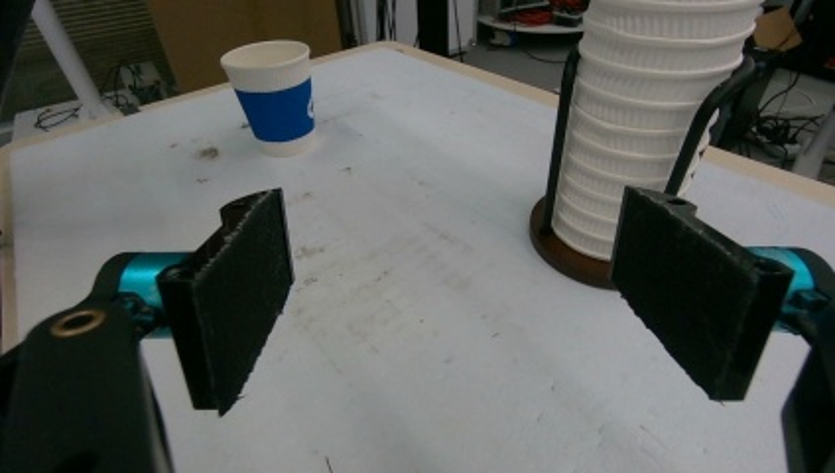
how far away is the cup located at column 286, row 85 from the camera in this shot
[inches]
15.0 in
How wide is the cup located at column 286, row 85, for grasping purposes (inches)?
2.5 in
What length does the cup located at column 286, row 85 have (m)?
0.112 m
